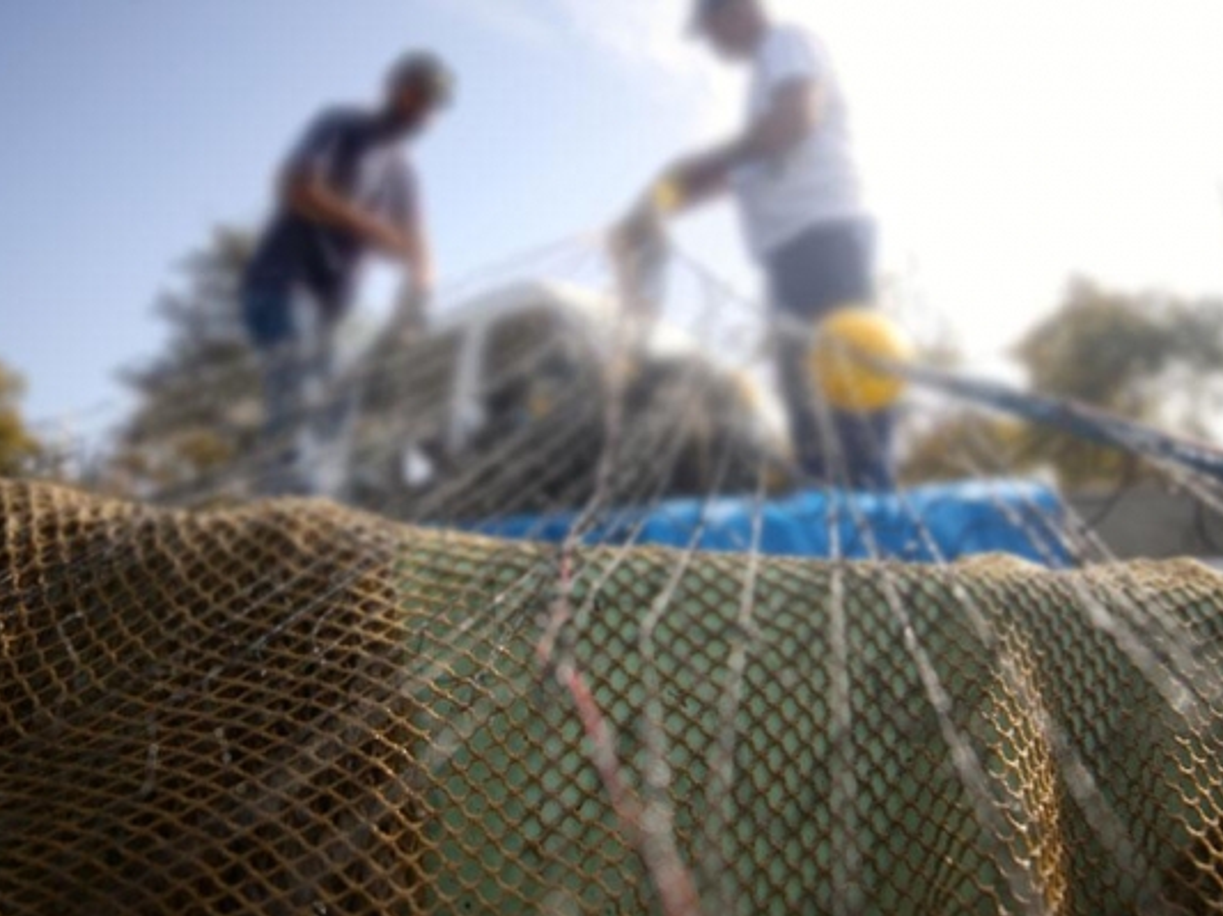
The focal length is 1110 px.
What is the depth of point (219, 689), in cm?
160.4
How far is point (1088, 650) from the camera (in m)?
1.708
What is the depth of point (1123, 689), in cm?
168.1
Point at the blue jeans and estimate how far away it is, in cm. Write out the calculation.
Pixel: (808, 301)
Edges: (815, 228), (843, 485)
Span in pixels = √((843 − 815)² + (485 − 228)²) = 259 px
True span ≈ 88.0 cm
Depth = focal length × true span / span in pixels = 1110 × 88.0 / 259 = 377.1 cm
